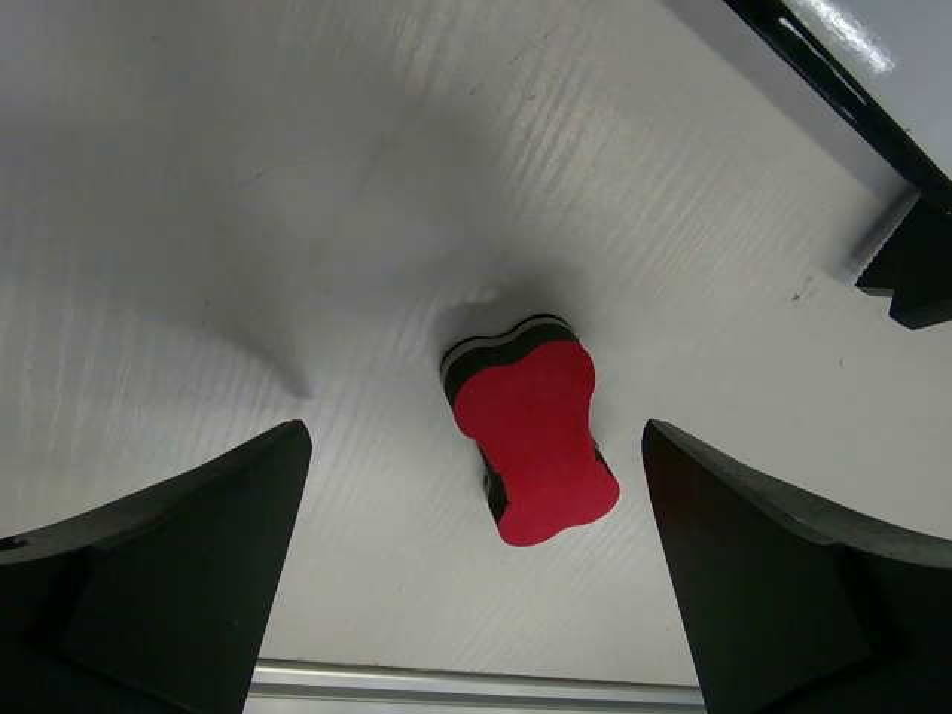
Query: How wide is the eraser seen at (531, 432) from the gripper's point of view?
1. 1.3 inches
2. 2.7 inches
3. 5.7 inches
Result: 1
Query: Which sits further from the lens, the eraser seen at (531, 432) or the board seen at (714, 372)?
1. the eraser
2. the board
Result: 2
